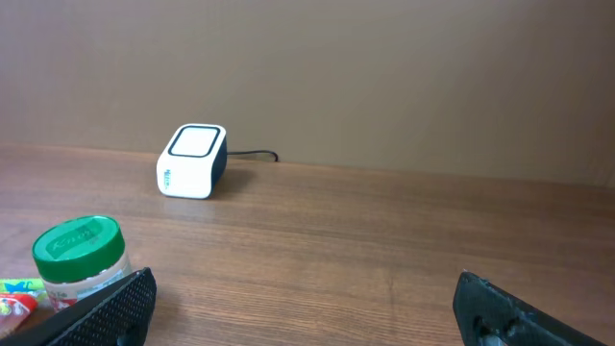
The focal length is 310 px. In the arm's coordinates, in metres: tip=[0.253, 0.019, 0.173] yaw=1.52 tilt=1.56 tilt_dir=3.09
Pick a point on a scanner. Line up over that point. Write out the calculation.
Scanner: at (192, 160)
Going straight down, the gripper lands: below the picture
Gap right in the picture: about -0.172 m
Gap up in the picture: about 0.373 m
Picture right, in the arm's axes = (cos(yaw), sin(yaw)) = (cos(1.52), sin(1.52)) = (0.051, 0.999)
Picture up, in the arm's axes = (-sin(yaw), cos(yaw)) = (-0.999, 0.051)
Move = gap right * picture right + gap up * picture up = -0.172 * (0.051, 0.999) + 0.373 * (-0.999, 0.051) = (-0.381, -0.153) m
Goal = tip + move = (0.253, 0.019) + (-0.381, -0.153) = (-0.128, -0.134) m
Length of the move = sqrt((-0.381)^2 + (-0.153)^2) = 0.411 m
Already lined up (within 0.02 m)? 0.411 >= 0.02, so no
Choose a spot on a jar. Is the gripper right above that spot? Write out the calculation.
Jar: at (79, 252)
Going straight down, the gripper lands: below the picture
Gap right in the picture: about -0.182 m
Gap up in the picture: about 0.129 m
Picture right, in the arm's axes = (cos(yaw), sin(yaw)) = (cos(1.52), sin(1.52)) = (0.051, 0.999)
Picture up, in the arm's axes = (-sin(yaw), cos(yaw)) = (-0.999, 0.051)
Move = gap right * picture right + gap up * picture up = -0.182 * (0.051, 0.999) + 0.129 * (-0.999, 0.051) = (-0.138, -0.175) m
Goal = tip + move = (0.253, 0.019) + (-0.138, -0.175) = (0.115, -0.156) m
Length of the move = sqrt((-0.138)^2 + (-0.175)^2) = 0.223 m
Lined up (within 0.02 m)? 0.223 >= 0.02, so no
